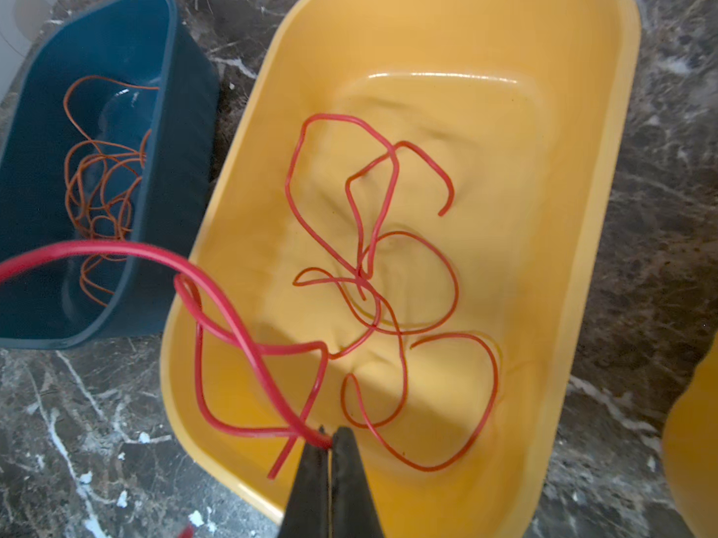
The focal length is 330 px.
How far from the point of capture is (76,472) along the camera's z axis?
0.23 m

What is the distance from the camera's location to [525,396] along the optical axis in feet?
0.42

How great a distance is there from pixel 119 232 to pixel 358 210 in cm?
20.7

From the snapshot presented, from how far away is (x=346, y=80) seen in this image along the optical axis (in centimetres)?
22.1

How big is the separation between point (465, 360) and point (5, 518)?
0.37 metres

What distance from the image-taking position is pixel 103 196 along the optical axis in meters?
0.27

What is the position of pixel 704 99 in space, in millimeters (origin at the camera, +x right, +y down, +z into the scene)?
(171, -80, 178)

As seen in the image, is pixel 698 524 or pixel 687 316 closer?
pixel 698 524

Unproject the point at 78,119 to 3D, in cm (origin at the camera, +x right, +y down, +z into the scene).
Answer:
(-25.8, -13.0, 27.8)

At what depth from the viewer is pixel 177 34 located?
0.670ft

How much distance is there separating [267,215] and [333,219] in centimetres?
4.2

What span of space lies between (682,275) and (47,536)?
42.2cm

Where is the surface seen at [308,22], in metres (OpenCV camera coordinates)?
(-0.030, -0.132, 0.182)

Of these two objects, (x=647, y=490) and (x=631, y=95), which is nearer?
(x=647, y=490)

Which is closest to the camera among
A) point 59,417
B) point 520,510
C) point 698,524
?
point 520,510

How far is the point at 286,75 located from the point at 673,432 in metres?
0.24

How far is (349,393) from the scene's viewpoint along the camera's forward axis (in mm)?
188

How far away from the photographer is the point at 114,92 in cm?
29.3

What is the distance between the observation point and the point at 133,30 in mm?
248

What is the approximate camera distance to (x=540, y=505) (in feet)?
0.53

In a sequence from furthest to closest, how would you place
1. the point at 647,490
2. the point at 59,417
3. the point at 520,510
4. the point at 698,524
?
1. the point at 59,417
2. the point at 647,490
3. the point at 698,524
4. the point at 520,510

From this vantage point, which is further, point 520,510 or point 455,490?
point 455,490

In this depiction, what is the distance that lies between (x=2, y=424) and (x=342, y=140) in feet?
1.20
